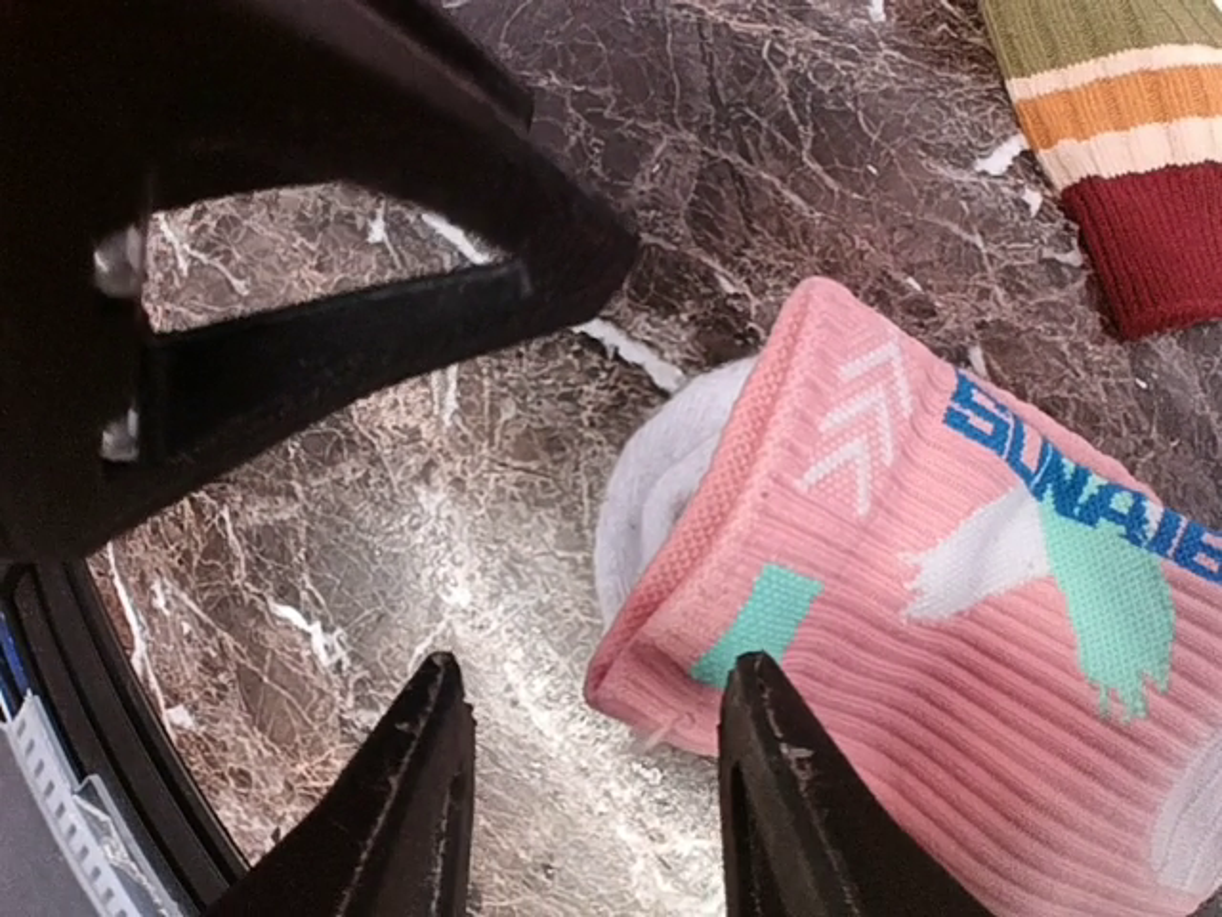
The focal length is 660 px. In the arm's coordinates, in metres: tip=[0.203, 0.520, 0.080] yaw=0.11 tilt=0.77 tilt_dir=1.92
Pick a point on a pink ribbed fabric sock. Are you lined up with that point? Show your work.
Pink ribbed fabric sock: at (990, 612)
Where the gripper would land, going straight down: (628, 667)
Offset right in the picture ≈ 0.066 m
Offset up in the picture ≈ 0.005 m
Picture right, in the arm's axes = (cos(yaw), sin(yaw)) = (cos(0.11), sin(0.11)) = (0.994, 0.110)
Picture up, in the arm's axes = (-sin(yaw), cos(yaw)) = (-0.110, 0.994)
Move = offset right * picture right + offset up * picture up = 0.066 * (0.994, 0.110) + 0.005 * (-0.110, 0.994) = (0.065, 0.012) m
New position = tip + move = (0.203, 0.520) + (0.065, 0.012) = (0.268, 0.532) m
Distance to move = sqrt(0.065^2 + 0.012^2) = 0.066 m
Lined up (within 0.02 m)? 0.066 >= 0.02, so no
